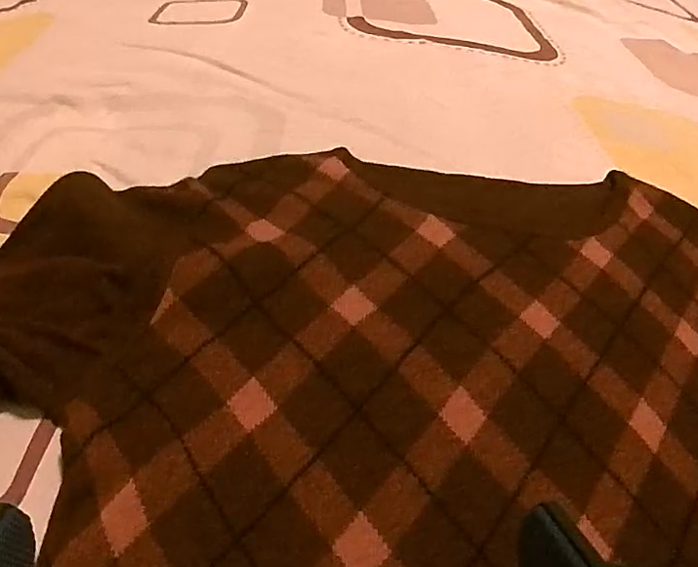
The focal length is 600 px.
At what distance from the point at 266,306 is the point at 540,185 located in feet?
0.679

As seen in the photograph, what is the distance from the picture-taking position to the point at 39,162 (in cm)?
38.0

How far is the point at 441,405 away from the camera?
0.241 m

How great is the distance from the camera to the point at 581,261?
0.322 meters

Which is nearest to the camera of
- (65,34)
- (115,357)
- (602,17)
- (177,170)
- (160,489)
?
(160,489)

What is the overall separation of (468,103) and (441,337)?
272 mm

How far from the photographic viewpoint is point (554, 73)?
55.4cm

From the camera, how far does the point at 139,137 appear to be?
40.4cm

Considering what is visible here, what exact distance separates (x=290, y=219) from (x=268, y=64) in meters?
0.246

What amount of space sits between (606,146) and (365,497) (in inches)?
14.40

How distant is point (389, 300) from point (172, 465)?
5.08 inches

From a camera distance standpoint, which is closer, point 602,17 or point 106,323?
point 106,323

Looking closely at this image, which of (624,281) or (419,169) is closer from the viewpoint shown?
(624,281)

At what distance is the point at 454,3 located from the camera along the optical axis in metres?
0.704

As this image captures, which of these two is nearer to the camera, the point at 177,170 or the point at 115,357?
the point at 115,357

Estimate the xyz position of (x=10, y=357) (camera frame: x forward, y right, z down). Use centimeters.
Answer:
(22.2, -14.2, 2.9)

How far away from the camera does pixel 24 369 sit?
22.4 cm

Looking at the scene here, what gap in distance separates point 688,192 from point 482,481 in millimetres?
326

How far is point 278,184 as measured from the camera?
1.139ft

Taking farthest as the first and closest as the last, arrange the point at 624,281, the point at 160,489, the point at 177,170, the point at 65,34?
the point at 65,34
the point at 177,170
the point at 624,281
the point at 160,489

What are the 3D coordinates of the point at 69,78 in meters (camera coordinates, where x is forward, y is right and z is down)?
(0.487, -0.250, -0.196)

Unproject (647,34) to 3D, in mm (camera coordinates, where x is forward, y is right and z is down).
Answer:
(735, 437, -364)

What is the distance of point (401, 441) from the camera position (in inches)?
8.95
